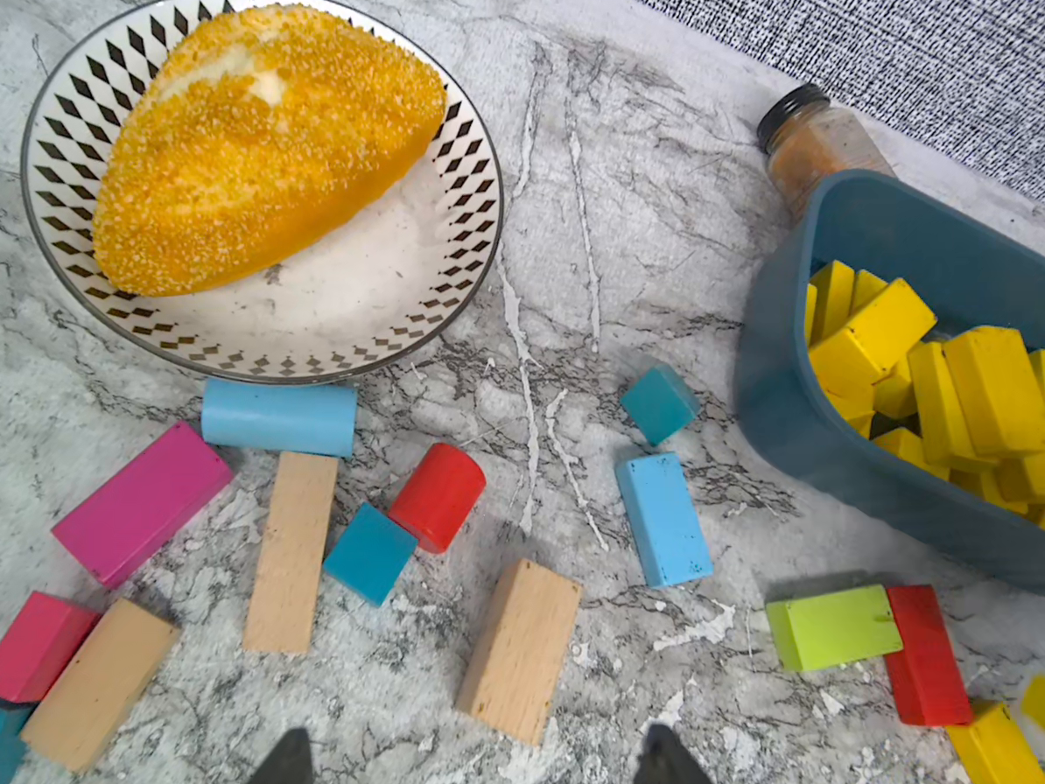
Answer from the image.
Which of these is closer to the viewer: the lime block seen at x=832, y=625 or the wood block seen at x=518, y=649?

wood block

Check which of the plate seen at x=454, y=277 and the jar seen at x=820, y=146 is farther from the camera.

jar

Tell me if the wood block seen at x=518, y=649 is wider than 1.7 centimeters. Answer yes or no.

yes

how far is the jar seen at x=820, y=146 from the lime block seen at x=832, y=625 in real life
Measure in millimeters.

256

